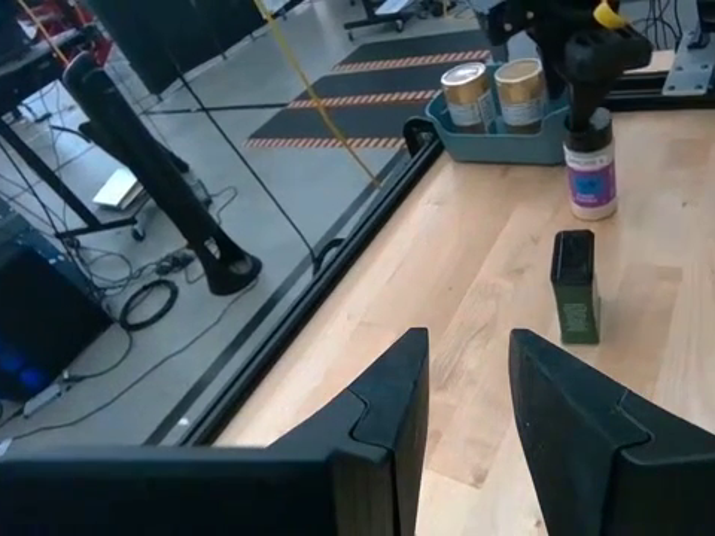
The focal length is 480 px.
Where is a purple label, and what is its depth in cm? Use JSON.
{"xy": [592, 183], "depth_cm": 48.0}
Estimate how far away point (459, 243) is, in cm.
54.9
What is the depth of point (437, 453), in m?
0.375
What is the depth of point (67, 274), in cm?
205.5
